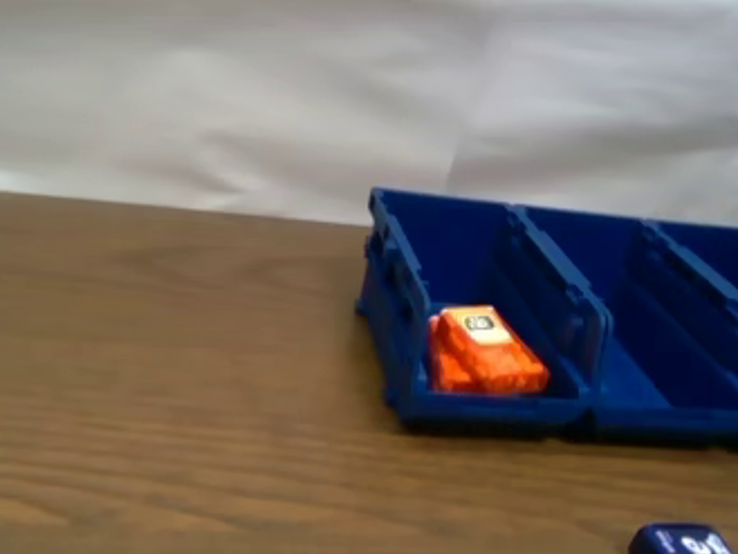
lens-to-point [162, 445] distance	35 cm
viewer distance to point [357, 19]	55 cm
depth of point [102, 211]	58 cm
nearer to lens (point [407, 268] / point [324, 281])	Point [407, 268]
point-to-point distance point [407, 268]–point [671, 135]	35 cm
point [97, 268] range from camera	50 cm
